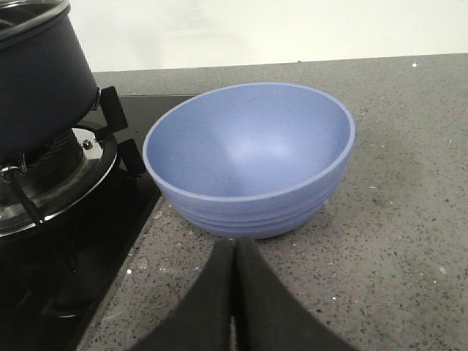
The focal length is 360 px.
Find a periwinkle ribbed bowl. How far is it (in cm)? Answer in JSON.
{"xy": [247, 159], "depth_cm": 31.4}
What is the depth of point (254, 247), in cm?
10.5
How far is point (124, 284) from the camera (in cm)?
25.4
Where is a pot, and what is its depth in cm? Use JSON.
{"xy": [47, 84], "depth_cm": 27.6}
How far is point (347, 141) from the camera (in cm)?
23.3
